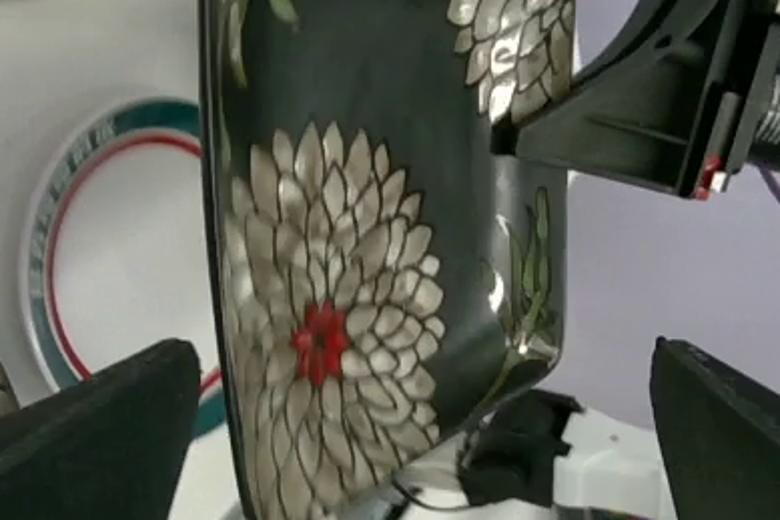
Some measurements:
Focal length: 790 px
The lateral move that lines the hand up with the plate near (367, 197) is 2.0 cm to the left.
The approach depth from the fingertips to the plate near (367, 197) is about 8.9 cm.
